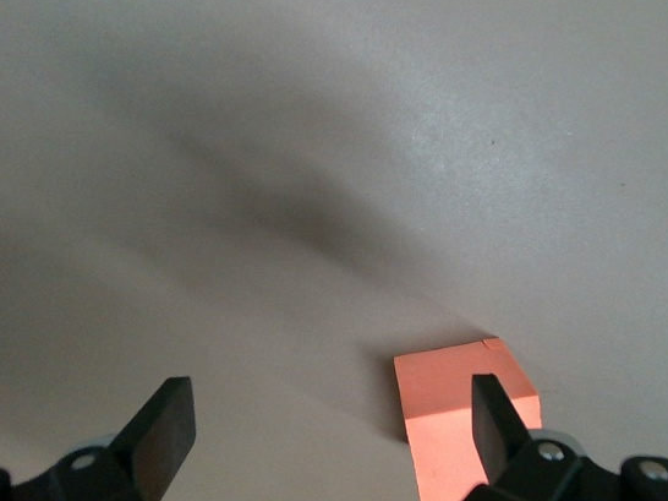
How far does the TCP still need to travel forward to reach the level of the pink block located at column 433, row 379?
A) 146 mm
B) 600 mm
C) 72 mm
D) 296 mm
C)
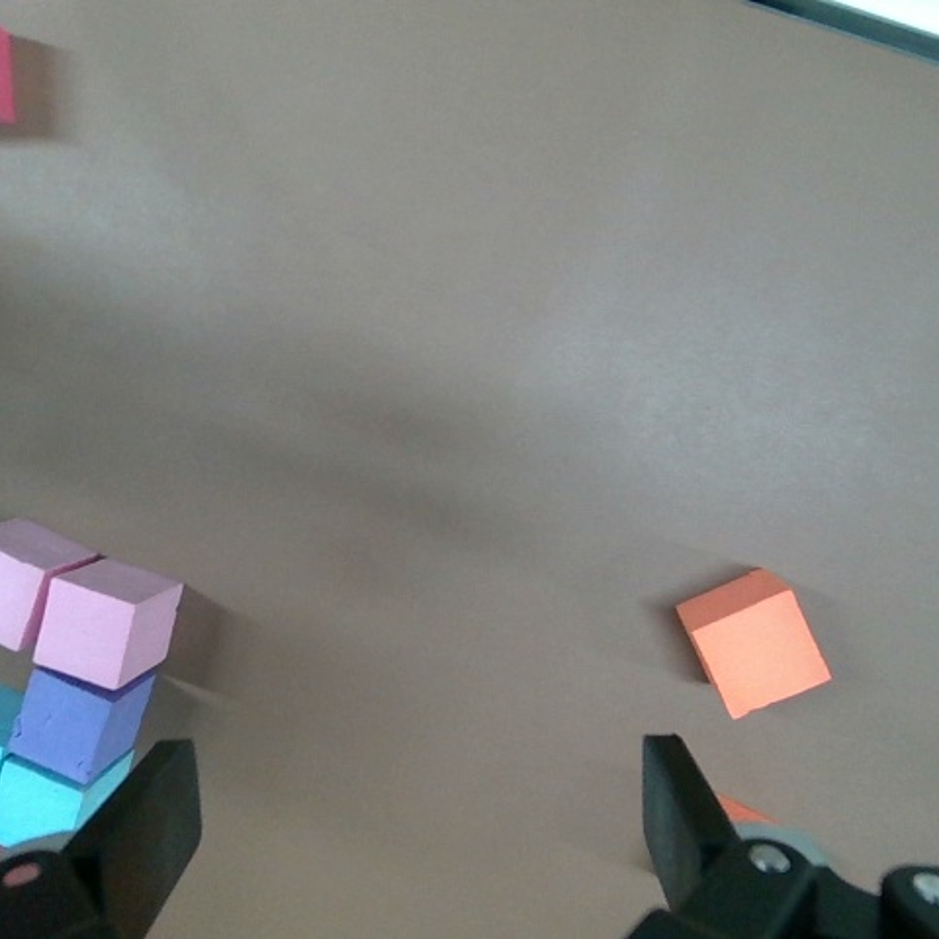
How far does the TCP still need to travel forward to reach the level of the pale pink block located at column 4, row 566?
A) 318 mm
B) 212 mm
A)
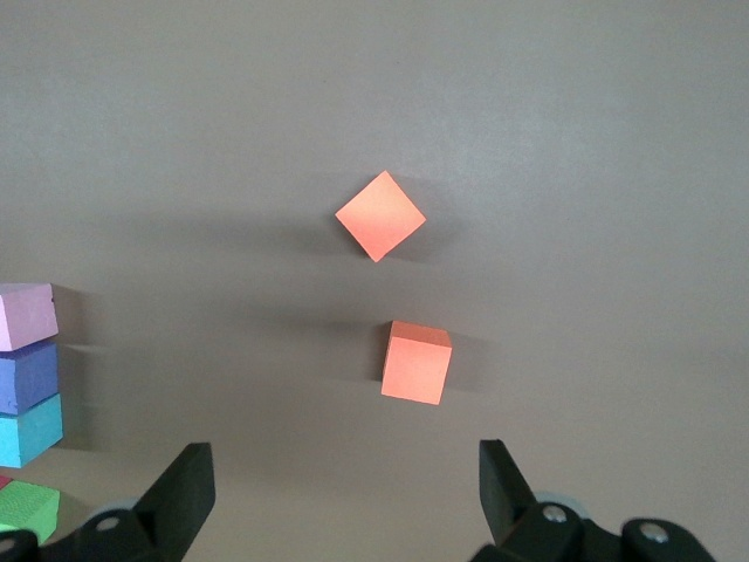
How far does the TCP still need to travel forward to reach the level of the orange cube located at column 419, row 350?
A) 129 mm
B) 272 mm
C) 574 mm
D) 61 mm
B)
